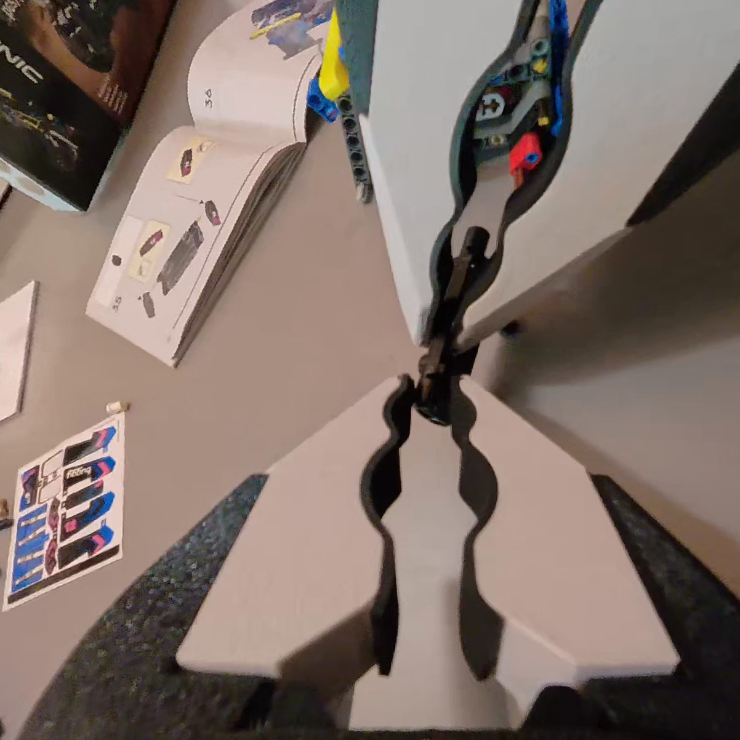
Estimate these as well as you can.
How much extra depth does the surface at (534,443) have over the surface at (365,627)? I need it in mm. 34 mm
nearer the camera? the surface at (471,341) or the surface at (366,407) The surface at (366,407)
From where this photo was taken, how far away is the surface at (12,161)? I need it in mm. 348 mm
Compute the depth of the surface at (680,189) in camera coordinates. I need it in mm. 95 mm
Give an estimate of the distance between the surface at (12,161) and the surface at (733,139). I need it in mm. 387 mm
